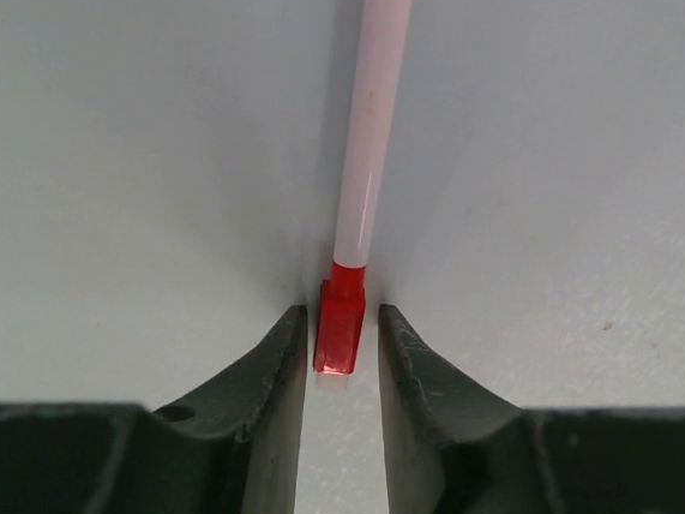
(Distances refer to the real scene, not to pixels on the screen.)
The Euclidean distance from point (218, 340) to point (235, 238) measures 36 mm.
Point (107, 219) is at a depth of 137 mm.
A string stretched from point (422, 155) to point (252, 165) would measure 43 mm.
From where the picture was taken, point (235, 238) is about 140 mm away.
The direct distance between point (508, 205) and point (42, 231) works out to 125 mm.
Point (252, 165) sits 131 mm from the camera.
